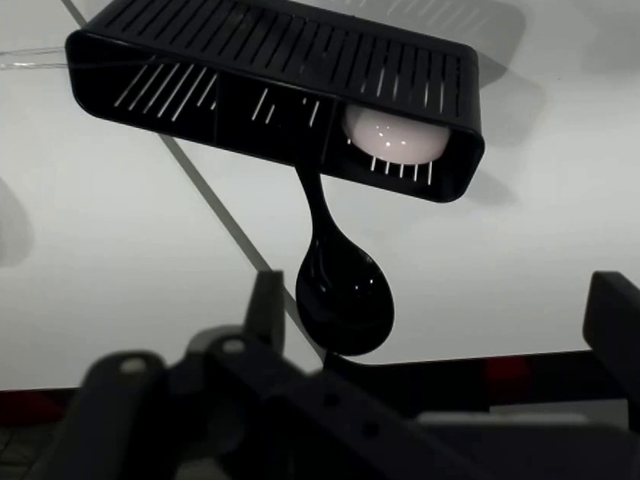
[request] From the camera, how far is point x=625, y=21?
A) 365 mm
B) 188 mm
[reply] A
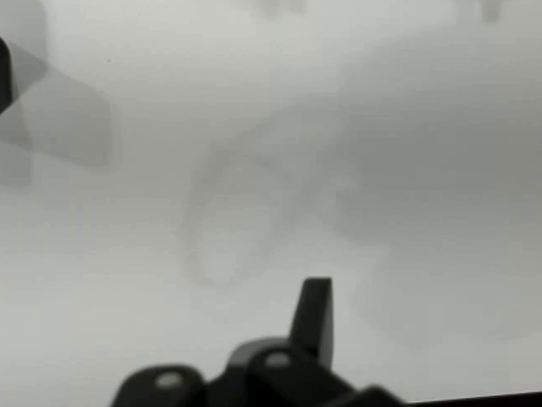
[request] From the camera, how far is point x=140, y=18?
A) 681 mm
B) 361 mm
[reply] B
